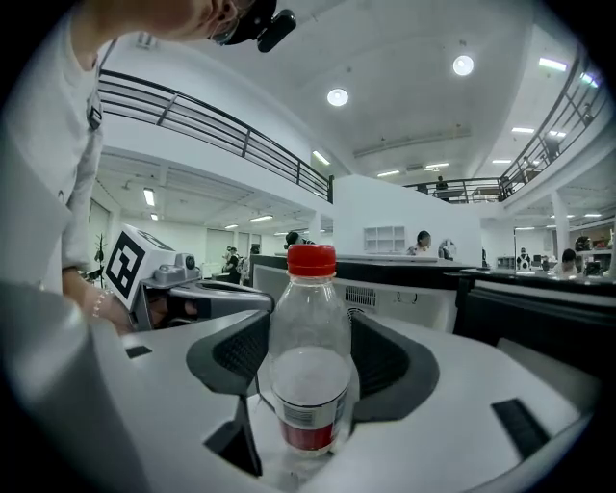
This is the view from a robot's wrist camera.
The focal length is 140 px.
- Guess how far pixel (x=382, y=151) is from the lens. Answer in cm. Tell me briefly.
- Roughly 576 centimetres from the viewpoint.
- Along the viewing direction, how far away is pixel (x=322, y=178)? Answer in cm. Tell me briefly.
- Its depth is about 464 centimetres.
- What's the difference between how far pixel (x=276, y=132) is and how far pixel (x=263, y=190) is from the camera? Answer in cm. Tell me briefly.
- Estimated 64 centimetres.
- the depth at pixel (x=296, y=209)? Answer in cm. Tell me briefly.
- I'd estimate 475 centimetres.
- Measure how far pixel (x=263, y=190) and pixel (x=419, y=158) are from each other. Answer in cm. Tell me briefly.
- About 756 centimetres.
